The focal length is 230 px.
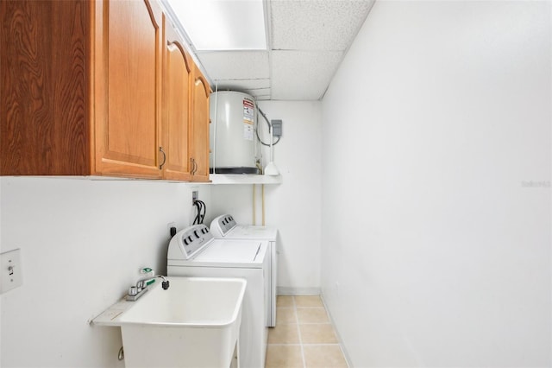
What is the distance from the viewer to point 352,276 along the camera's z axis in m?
1.67

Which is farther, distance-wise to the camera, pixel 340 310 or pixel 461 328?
pixel 340 310

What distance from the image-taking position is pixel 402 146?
103cm

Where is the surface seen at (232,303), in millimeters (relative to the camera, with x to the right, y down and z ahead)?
(-263, 721, 1391)

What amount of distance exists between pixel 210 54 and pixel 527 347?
7.38ft

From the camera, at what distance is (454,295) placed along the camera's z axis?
0.71 m

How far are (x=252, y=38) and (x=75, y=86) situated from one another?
137 cm

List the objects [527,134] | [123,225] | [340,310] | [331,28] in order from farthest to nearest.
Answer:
1. [340,310]
2. [331,28]
3. [123,225]
4. [527,134]

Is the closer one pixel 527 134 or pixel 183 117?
pixel 527 134

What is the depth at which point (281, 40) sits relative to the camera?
1648 millimetres

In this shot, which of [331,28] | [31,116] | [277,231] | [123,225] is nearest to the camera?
[31,116]

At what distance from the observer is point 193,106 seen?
1.42 m

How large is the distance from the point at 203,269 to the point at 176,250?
230mm

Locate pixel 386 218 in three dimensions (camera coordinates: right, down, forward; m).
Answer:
(0.56, 0.17, 1.16)

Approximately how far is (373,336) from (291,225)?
1.67m

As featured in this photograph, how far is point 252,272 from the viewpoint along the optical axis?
1558mm

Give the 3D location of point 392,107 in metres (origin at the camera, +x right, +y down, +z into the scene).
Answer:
(0.56, -0.37, 1.12)

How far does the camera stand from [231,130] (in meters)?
2.42

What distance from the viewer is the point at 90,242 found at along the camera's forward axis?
3.34ft

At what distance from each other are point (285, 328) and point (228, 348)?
138 cm

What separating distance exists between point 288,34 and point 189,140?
996mm

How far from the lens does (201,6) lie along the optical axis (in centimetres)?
139

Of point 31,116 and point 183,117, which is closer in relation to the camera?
point 31,116
